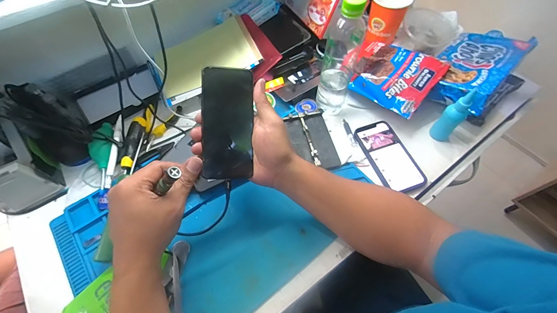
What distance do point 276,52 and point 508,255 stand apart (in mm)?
484

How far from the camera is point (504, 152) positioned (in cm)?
139.8

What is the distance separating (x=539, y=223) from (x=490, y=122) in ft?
3.06

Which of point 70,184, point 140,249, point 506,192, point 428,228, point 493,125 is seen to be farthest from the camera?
point 506,192

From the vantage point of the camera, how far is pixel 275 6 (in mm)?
642

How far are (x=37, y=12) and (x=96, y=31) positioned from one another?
0.797 ft

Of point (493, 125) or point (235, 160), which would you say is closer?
point (235, 160)

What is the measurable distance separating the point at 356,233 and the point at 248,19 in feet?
1.66

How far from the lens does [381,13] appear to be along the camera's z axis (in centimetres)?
57.5

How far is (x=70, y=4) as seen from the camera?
0.31m

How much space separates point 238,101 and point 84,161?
34.9cm

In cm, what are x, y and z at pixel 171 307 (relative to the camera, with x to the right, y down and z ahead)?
(-15.3, 21.6, 37.9)

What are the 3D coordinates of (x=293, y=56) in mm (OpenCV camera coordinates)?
(36, -237, 626)

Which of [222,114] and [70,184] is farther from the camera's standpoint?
[70,184]

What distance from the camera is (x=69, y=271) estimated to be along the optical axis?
40.7cm

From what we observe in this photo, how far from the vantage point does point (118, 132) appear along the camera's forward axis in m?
0.48

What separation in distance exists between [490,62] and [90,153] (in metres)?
0.78

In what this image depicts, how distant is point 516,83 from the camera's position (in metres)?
0.57

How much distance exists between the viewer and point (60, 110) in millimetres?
447

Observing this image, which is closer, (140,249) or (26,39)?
(140,249)

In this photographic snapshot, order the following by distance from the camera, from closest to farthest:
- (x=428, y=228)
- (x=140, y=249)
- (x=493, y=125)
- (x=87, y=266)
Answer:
1. (x=140, y=249)
2. (x=428, y=228)
3. (x=87, y=266)
4. (x=493, y=125)

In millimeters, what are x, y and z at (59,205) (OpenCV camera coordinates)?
(-382, 86, 461)

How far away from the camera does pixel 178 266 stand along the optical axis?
40.5 cm
